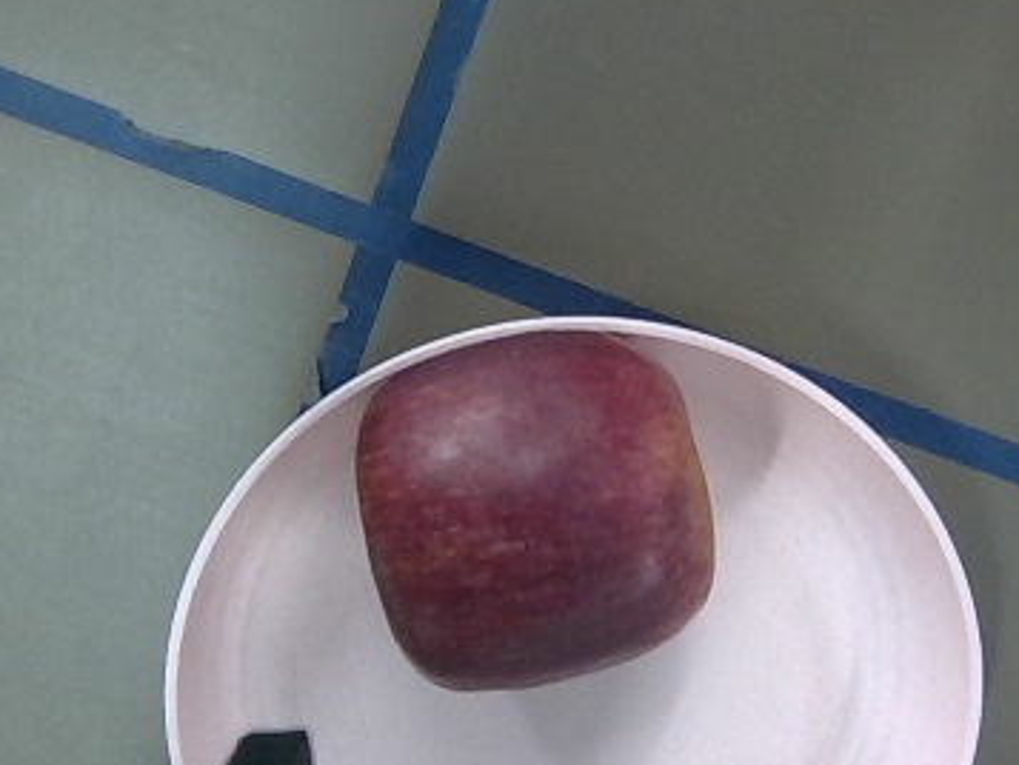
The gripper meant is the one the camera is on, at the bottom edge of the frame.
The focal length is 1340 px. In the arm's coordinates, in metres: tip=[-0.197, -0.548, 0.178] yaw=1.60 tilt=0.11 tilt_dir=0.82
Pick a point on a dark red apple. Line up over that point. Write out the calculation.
Dark red apple: pixel (526, 463)
Going straight down, the gripper lands at: (647, 492)
Error right in the picture ≈ -0.024 m
Error up in the picture ≈ 0.007 m
Picture right, in the arm's axes = (cos(yaw), sin(yaw)) = (cos(1.60), sin(1.60)) = (-0.029, 1.000)
Picture up, in the arm's axes = (-sin(yaw), cos(yaw)) = (-1.000, -0.029)
Move = error right × picture right + error up × picture up = -0.024 × (-0.029, 1.000) + 0.007 × (-1.000, -0.029) = (-0.006, -0.024) m
New position = tip + move = (-0.197, -0.548) + (-0.006, -0.024) = (-0.203, -0.572) m
Distance to move = √((-0.006)² + (-0.024)²) = 0.025 m
Lined up to begin with (within 0.02 m)? 0.025 ≥ 0.02, so no
